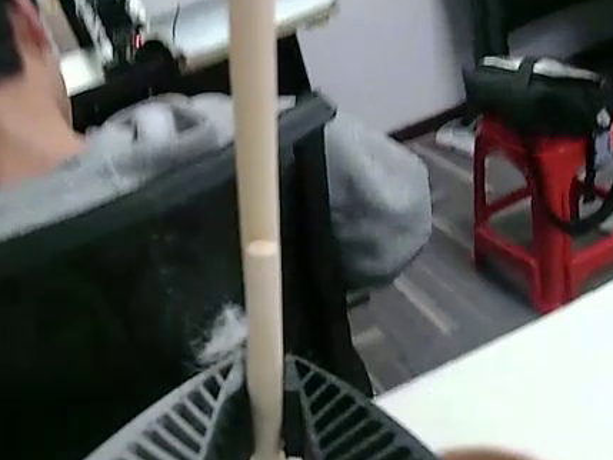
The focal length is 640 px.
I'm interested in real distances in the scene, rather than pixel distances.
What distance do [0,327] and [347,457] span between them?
486 mm

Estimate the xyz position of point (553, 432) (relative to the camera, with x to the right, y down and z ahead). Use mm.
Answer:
(148, 121, 387)

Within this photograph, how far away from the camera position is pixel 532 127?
4.257ft

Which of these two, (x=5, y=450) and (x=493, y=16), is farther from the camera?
(x=493, y=16)

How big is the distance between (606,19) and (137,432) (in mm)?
2543

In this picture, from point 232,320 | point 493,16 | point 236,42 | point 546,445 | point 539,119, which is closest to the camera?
point 236,42

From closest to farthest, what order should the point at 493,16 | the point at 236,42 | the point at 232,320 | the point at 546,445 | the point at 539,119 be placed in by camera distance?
the point at 236,42
the point at 546,445
the point at 232,320
the point at 539,119
the point at 493,16

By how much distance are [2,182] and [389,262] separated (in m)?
0.396

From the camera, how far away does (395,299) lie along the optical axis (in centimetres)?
166.5

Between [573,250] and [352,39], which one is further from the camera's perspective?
[352,39]

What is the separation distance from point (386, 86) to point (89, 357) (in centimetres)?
192.1

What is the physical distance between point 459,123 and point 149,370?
6.336ft

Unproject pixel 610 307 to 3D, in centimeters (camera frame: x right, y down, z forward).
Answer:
(21.1, 5.4, 45.1)

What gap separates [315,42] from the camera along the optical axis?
7.029 feet

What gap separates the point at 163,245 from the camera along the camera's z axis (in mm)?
517

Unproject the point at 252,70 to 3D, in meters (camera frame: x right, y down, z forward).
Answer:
(-0.008, -0.024, 0.097)

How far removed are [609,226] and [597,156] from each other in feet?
1.041

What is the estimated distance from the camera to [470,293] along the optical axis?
1.599m

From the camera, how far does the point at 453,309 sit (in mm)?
1570

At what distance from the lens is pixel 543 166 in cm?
131.0

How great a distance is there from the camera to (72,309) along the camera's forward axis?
20.44 inches

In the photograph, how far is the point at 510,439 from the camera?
1.288 ft
